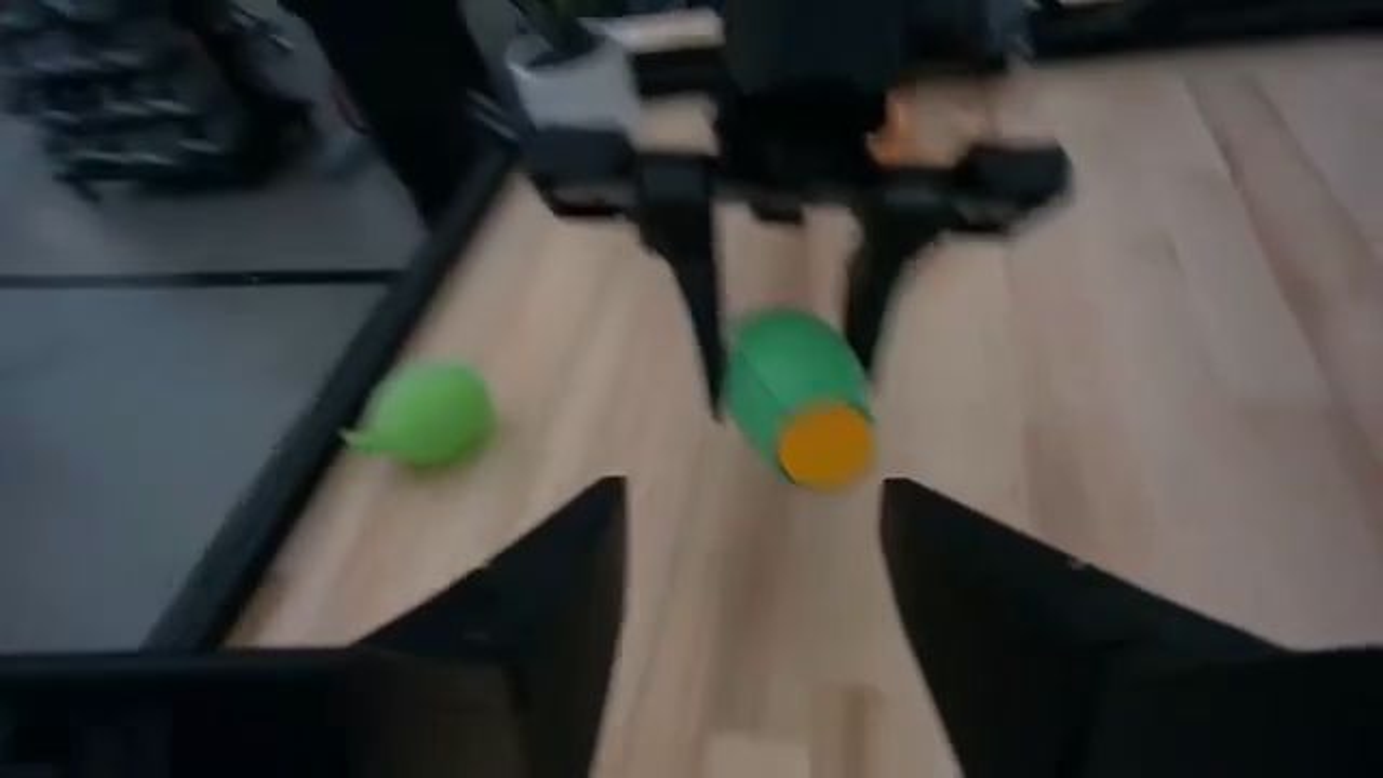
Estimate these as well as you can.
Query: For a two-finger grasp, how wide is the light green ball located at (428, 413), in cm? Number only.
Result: 7.1
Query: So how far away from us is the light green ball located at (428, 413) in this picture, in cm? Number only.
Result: 38.3
